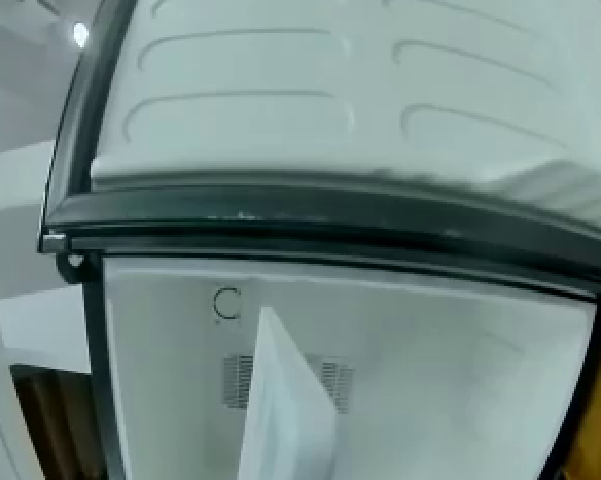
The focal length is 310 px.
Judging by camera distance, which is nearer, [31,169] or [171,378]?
[171,378]

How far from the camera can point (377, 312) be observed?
1.456ft

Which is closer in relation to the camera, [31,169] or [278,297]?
[278,297]

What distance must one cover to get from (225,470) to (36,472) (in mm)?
2119

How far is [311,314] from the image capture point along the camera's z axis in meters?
0.438

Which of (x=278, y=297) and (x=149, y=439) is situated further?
(x=278, y=297)

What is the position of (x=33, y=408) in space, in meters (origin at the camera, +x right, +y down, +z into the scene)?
(-1.829, 1.030, 1.443)

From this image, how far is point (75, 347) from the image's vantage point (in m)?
1.286

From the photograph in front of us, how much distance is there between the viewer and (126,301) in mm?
236

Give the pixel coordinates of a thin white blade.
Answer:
[278, 441]

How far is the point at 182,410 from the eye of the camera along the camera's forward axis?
1.132 ft

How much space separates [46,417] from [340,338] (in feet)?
7.647

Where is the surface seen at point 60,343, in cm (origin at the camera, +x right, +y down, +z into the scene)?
(-125.3, 46.2, 128.4)

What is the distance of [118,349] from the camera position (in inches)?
8.56

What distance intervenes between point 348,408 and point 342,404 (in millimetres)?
13

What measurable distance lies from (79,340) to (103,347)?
1.495 metres

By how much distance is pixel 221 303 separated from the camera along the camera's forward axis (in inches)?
16.75

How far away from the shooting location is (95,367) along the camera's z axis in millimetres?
210
